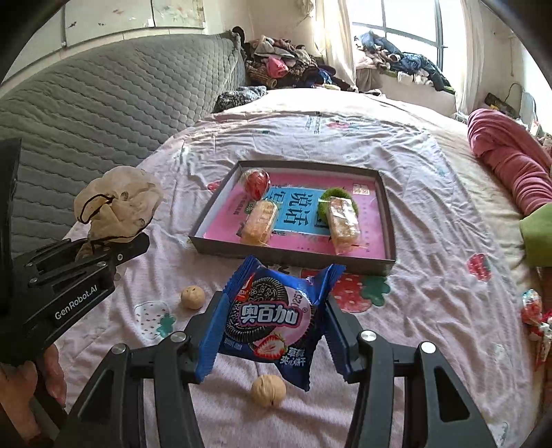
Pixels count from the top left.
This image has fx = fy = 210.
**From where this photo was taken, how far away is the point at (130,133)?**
Roughly 0.585 m.

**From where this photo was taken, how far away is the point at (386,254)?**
Roughly 0.275 m.

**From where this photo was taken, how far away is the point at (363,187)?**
Roughly 0.385 m.

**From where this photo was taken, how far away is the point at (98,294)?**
Roughly 0.086 m.

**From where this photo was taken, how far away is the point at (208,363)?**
Roughly 0.070 m.

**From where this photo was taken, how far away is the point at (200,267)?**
Roughly 0.306 m.

